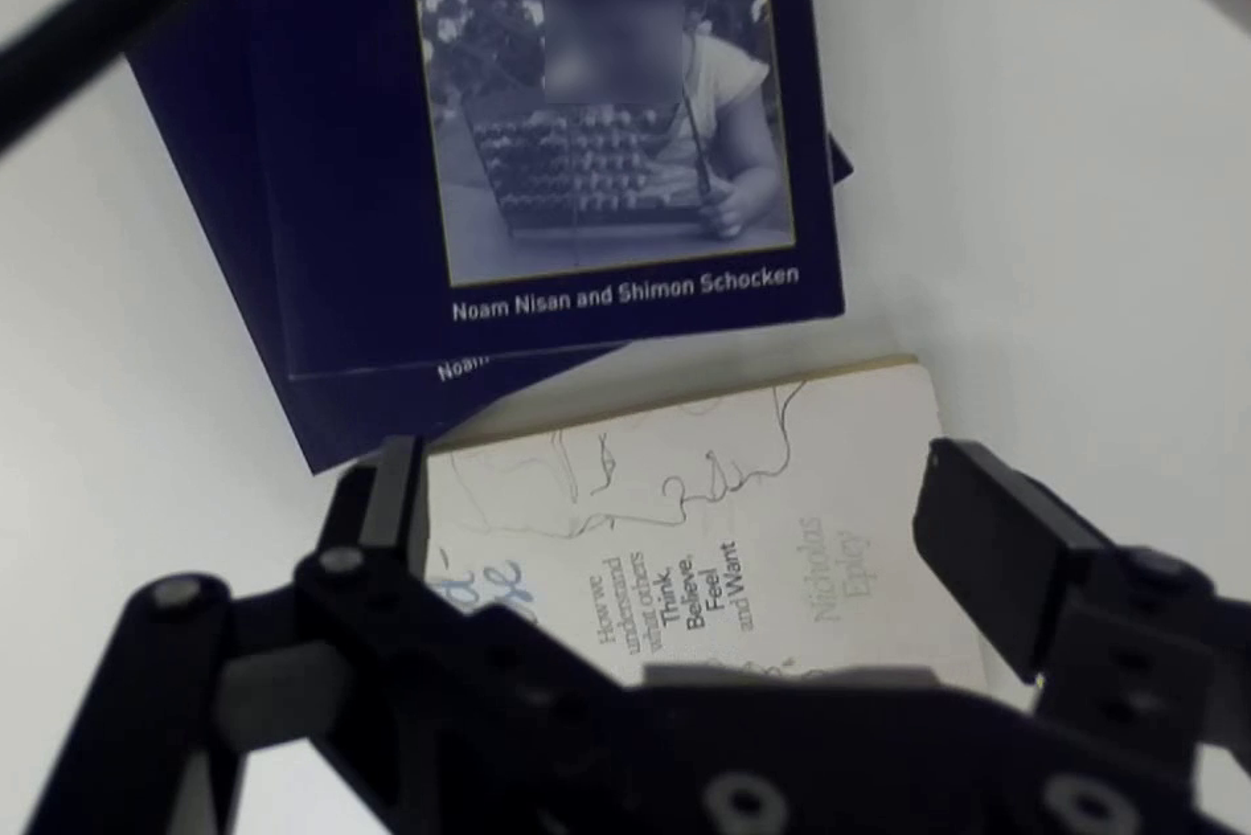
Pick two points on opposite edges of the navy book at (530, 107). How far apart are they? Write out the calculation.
Physical size: about 20.2 cm
Endpoints: (259, 137), (819, 77)
Size in pixels = sqrt((819 - 259)^2 + (137 - 77)^2) = 563 px
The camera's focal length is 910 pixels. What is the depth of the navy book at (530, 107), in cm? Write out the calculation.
Distance from the camera = focal length * physical size / size in pixels = 910 * 20.2 / 563 = 32.7 cm
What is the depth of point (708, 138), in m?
0.315
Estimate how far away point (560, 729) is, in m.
0.083
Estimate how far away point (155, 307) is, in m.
0.399
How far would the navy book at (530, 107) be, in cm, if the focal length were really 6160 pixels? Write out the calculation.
Distance from the camera = focal length * physical size / size in pixels = 6160 * 20.2 / 563 = 221.0 cm
